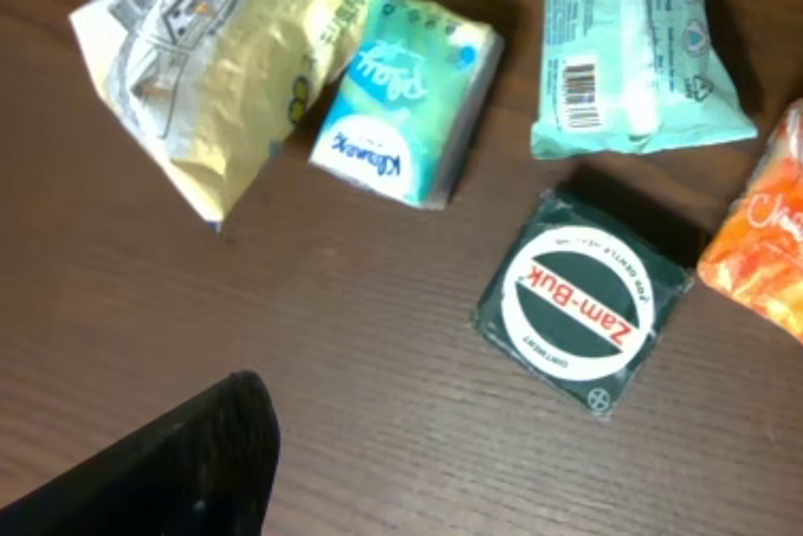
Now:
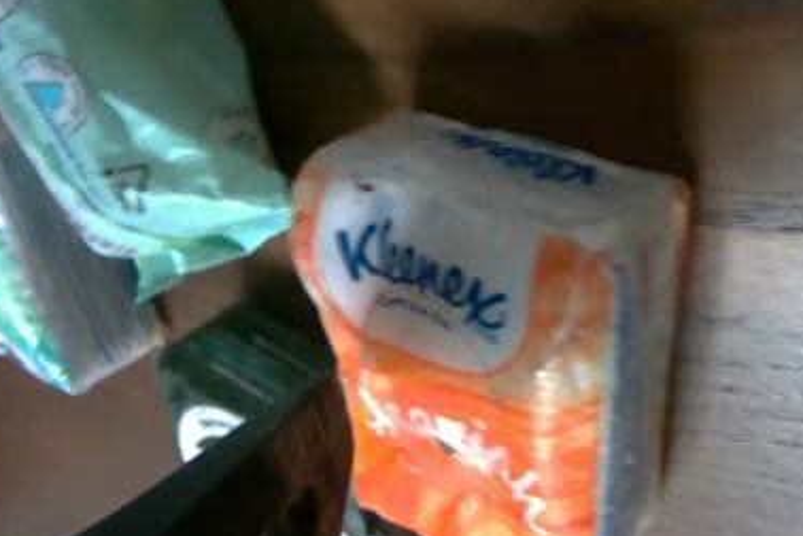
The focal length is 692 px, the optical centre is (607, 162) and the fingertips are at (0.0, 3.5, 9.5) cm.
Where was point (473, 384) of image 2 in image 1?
out of view
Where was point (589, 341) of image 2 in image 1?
out of view
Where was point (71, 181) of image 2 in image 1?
[661, 74]
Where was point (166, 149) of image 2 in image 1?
[722, 81]
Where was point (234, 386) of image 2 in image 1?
[609, 221]
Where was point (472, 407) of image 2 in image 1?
out of view
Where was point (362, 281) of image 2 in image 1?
out of view
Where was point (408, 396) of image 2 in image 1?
[799, 206]
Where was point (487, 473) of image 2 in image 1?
out of view
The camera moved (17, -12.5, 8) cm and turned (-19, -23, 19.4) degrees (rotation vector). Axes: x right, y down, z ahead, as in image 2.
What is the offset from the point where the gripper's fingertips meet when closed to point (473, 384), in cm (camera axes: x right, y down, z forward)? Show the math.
Same point in image 1: out of view, so can't triangulate
Estimated depth ≈ 8.8 cm
Right of the camera = (x - centre x) * depth / focal length = (473 - 607) * 8.8 / 692 = -1.7 cm
Down from the camera = (y - centre y) * depth / focal length = (384 - 162) * 8.8 / 692 = 2.8 cm
From the fingertips = (right, down, depth) - fingertips = (-1.7, 2.8, 8.8) - (0.0, 3.5, 9.5) = (-1.7, -0.7, -0.7) cm
Would closing now pinch that exact spot? yes
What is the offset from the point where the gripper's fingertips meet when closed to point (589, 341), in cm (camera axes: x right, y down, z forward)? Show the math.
Same point in image 1: out of view, so can't triangulate
Estimated depth ≈ 8.1 cm
Right of the camera = (x - centre x) * depth / focal length = (589 - 607) * 8.1 / 692 = -0.2 cm
Down from the camera = (y - centre y) * depth / focal length = (341 - 162) * 8.1 / 692 = 2.1 cm
From the fingertips = (right, down, depth) - fingertips = (-0.2, 2.1, 8.1) - (0.0, 3.5, 9.5) = (-0.2, -1.4, -1.4) cm
Would closing now pinch that exact spot? no
